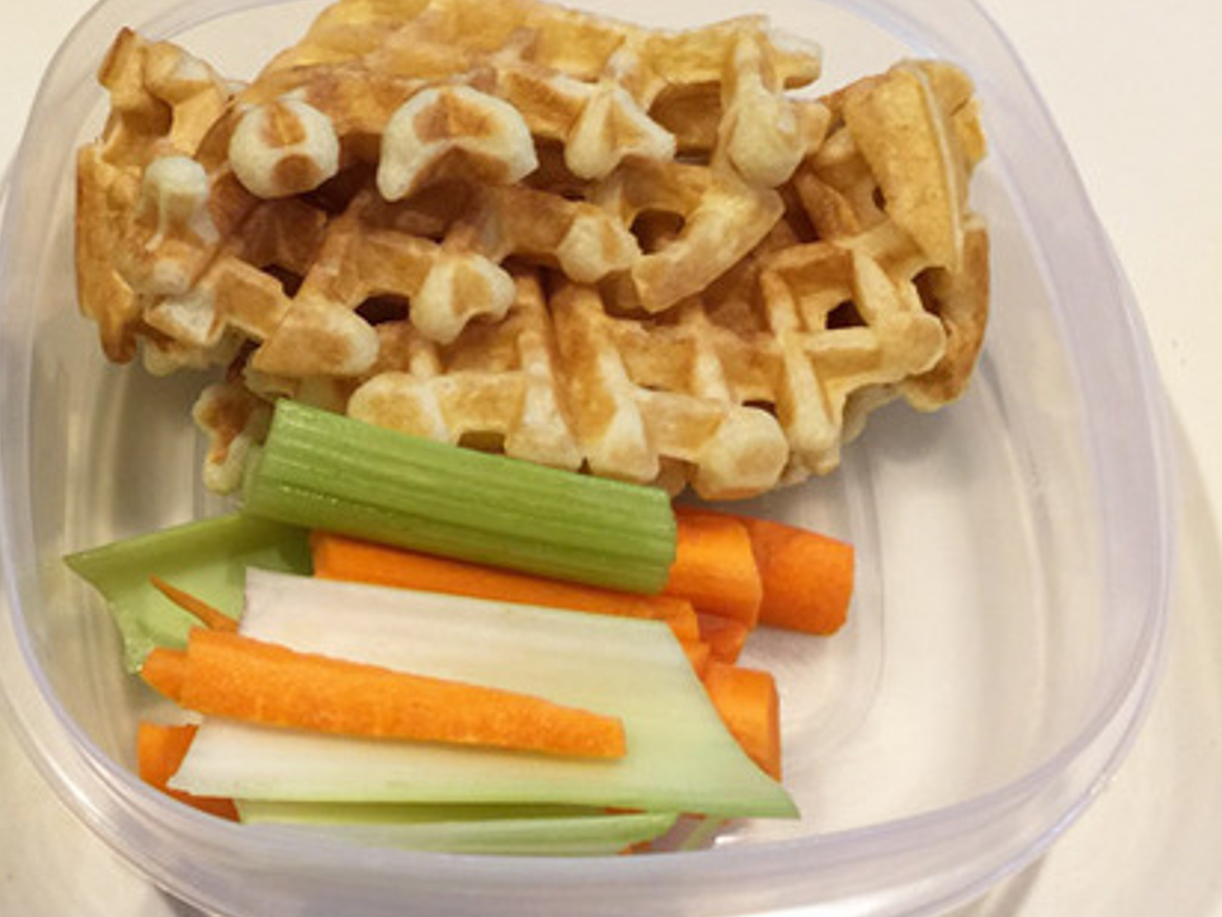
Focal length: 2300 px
The bigger of the two, the celery stick at pixel column 499, row 660 or the green celery stick at pixel column 458, row 503, is the celery stick.
In the real world, the longest dimension of the carrot stick at pixel column 366, row 698 is about 64 mm.
From the image, the width of the green celery stick at pixel column 458, row 503 is estimated at 15 mm.
